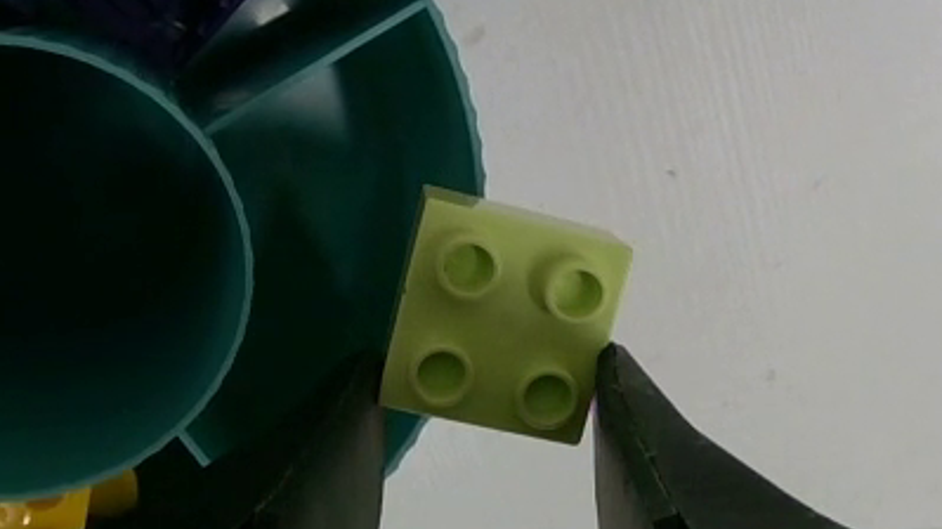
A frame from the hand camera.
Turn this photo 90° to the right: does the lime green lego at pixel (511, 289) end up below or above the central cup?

Below

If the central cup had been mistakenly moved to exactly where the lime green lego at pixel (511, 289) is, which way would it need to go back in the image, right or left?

Left

